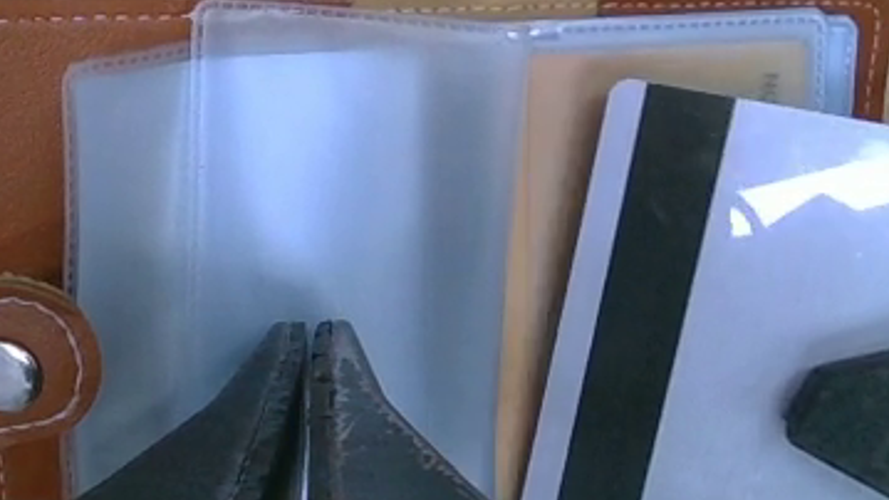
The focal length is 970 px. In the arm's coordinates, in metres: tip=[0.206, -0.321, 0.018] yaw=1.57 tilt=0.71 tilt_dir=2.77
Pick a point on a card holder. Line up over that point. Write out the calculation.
Card holder: pixel (11, 48)
Going straight down, the gripper lands at: (296, 328)
Error right in the image ≈ -0.041 m
Error up in the image ≈ 0.045 m
Image right, in the arm's axes = (cos(yaw), sin(yaw)) = (cos(1.57), sin(1.57)) = (0.001, 1.000)
Image up, in the arm's axes = (-sin(yaw), cos(yaw)) = (-1.000, 0.001)
Move = error right × image right + error up × image up = -0.041 × (0.001, 1.000) + 0.045 × (-1.000, 0.001) = (-0.045, -0.041) m
Goal = tip + move = (0.206, -0.321) + (-0.045, -0.041) = (0.161, -0.362) m
Distance to move = √((-0.045)² + (-0.041)²) = 0.061 m
Lined up already (within 0.02 m)? 0.061 ≥ 0.02, so no
